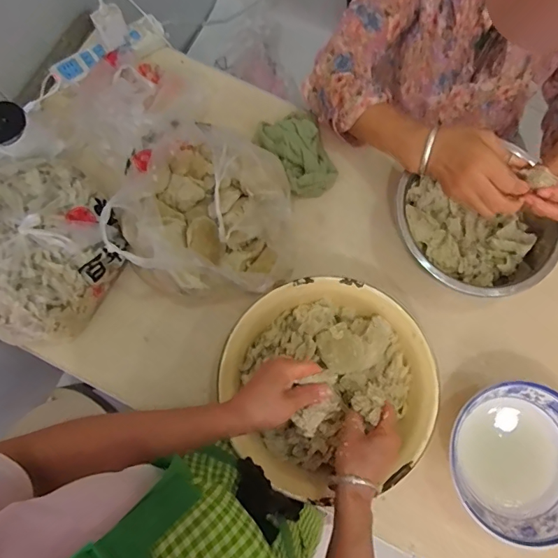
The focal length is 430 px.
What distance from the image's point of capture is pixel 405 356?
22.87 inches

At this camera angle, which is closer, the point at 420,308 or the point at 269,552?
the point at 269,552

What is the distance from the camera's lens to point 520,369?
0.67 m

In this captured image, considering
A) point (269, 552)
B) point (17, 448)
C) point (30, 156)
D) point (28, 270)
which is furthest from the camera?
point (30, 156)

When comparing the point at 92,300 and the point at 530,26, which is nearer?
the point at 92,300

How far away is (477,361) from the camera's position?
654 mm

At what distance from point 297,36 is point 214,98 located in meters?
0.49

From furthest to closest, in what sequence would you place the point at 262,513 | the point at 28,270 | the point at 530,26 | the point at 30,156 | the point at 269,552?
1. the point at 530,26
2. the point at 30,156
3. the point at 28,270
4. the point at 262,513
5. the point at 269,552

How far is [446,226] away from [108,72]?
0.55 m

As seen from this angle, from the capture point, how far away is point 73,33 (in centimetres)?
75.2

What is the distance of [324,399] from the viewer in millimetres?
481

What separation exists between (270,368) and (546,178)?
0.41 metres

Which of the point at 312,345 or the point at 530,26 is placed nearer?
the point at 312,345

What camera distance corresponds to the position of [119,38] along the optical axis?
727 millimetres

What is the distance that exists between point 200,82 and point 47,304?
42.6cm

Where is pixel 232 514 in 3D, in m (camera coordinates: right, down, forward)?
(-0.037, 0.187, 0.342)

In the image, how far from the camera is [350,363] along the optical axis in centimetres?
56.6

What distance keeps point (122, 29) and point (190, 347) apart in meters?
0.54

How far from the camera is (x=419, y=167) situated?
0.58m

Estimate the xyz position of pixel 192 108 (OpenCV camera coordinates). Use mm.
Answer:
(-141, -279, 704)

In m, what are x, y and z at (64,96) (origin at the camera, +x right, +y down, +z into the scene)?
(-0.343, -0.292, 0.692)

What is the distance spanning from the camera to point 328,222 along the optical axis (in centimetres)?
70.2

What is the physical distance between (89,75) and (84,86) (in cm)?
2.3
